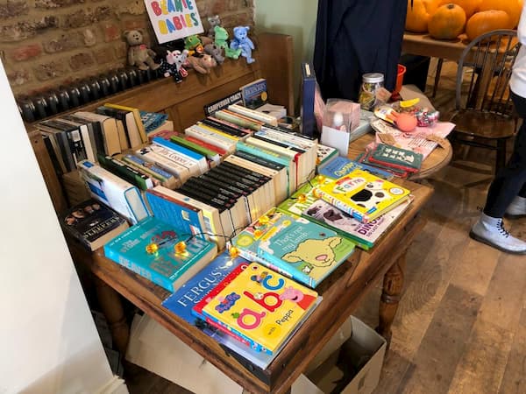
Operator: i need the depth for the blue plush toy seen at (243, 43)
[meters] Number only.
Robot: 2.601
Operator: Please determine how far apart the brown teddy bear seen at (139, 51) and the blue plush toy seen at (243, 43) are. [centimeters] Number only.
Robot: 49.2
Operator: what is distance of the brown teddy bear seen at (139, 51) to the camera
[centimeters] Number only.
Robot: 229.8
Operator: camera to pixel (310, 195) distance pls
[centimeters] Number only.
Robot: 187.7
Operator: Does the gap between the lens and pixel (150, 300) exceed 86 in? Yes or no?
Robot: No
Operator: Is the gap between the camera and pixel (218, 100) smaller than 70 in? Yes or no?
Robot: No
